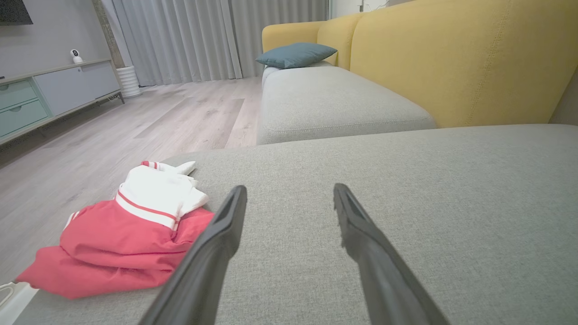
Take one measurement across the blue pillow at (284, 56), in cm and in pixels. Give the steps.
Real size ≈ 65.6 cm
Edges: (256, 59), (336, 51)
Size in pixels = sqrt((336 - 256)^2 + (59 - 51)^2) = 80 px
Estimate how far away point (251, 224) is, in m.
0.276
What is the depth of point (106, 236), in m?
0.237
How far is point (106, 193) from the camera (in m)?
1.022
